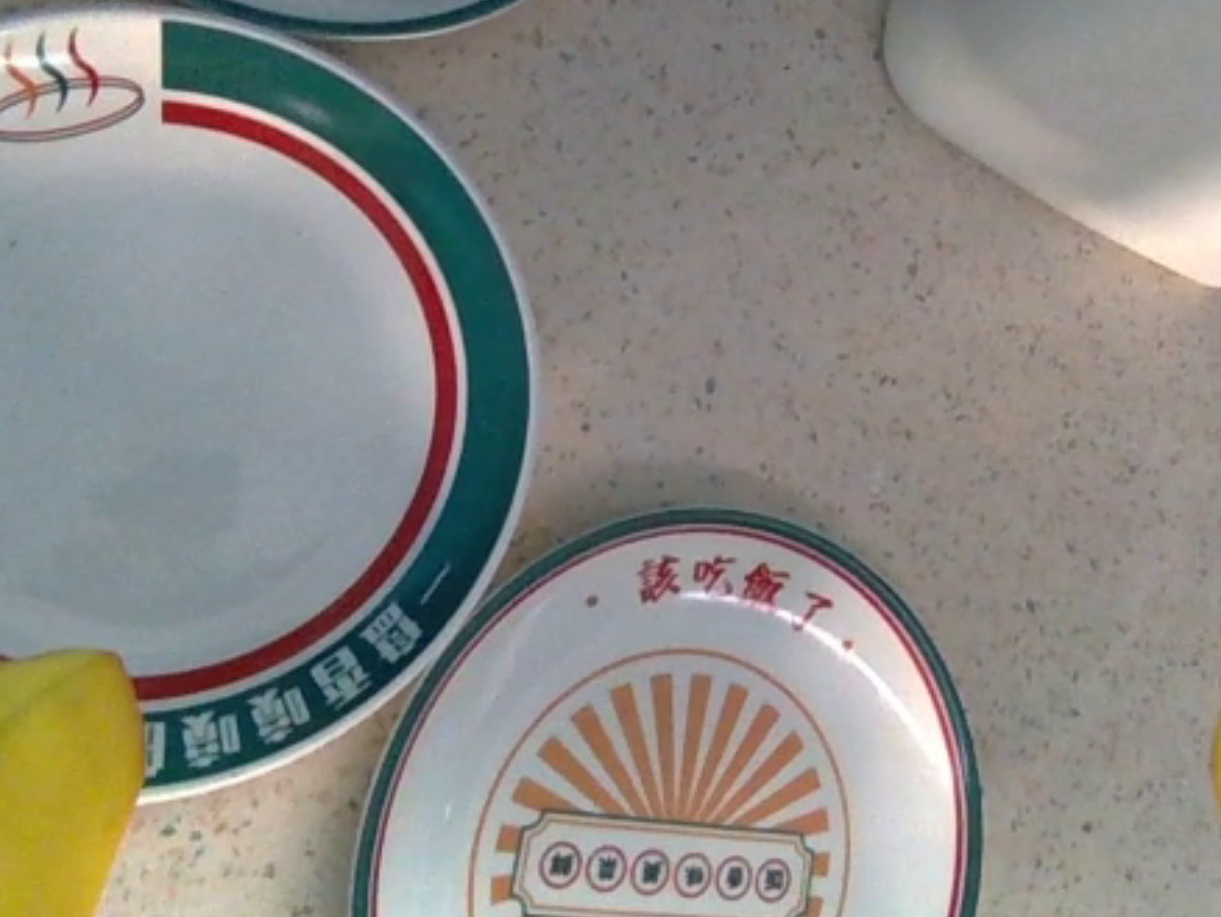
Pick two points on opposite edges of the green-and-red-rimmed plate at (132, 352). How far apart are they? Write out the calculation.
Real size ≈ 18.1 cm
Opposite edges: (151, 9), (151, 801)
Size in the image = 801 − 9 = 792 px
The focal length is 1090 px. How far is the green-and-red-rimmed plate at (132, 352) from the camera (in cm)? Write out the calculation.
Distance from the camera = focal length × real size / size in the image = 1090 × 18.1 / 792 = 24.9 cm
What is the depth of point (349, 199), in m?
0.28
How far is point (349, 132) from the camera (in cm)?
27.7
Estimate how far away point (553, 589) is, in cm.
28.7
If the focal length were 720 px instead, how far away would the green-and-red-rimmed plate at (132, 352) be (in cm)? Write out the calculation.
Distance from the camera = focal length × real size / size in the image = 720 × 18.1 / 792 = 16.5 cm
